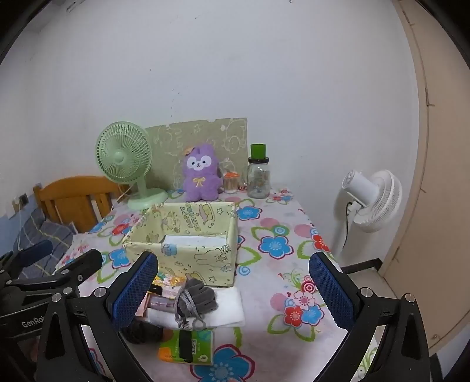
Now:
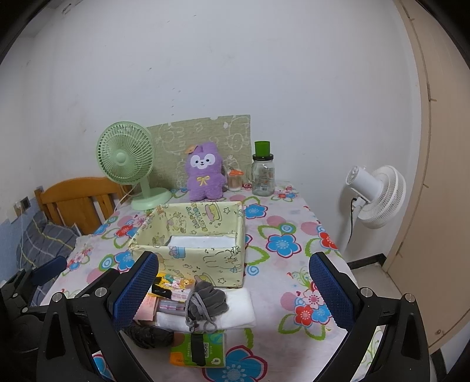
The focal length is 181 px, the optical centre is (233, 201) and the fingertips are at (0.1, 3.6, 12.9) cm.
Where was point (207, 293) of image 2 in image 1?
[196, 291]
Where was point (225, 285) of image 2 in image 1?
[216, 284]
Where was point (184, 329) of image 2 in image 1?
[173, 325]
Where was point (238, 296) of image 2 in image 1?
[228, 295]
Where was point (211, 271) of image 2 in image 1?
[201, 269]
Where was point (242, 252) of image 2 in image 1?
[233, 252]
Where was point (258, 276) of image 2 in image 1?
[249, 276]
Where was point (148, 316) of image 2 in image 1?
[139, 312]
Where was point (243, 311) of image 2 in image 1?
[232, 310]
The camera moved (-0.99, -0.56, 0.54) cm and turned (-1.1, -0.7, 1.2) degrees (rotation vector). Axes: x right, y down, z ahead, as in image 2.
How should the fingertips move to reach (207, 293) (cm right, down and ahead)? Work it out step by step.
Match in image 1: (196, 291)
Lens distortion: too large to triangulate
Depth by eye: about 22.8 cm
Right of the camera: about -3.7 cm
Down from the camera: about 12.9 cm
From the fingertips = (right, down, depth) - fingertips = (-3.7, 12.9, 22.8) - (0.1, 3.6, 12.9) = (-3.8, 9.3, 9.9) cm
Would closing now pinch that exact spot? no
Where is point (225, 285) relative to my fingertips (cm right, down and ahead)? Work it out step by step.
Match in image 1: (216, 284)
Lens distortion: small
With the camera's turn undone = (216, 284) rotated by (1.1, 0.7, -1.2) degrees = (220, 280)
Parallax in x = 220 - 225 = -5 px, too small to triangulate
Depth by eye: about 29.1 cm
Right of the camera: about -1.4 cm
Down from the camera: about 14.6 cm
From the fingertips = (right, down, depth) - fingertips = (-1.4, 14.6, 29.1) - (0.1, 3.6, 12.9) = (-1.5, 11.0, 16.2) cm
Would closing now pinch that exact spot? no
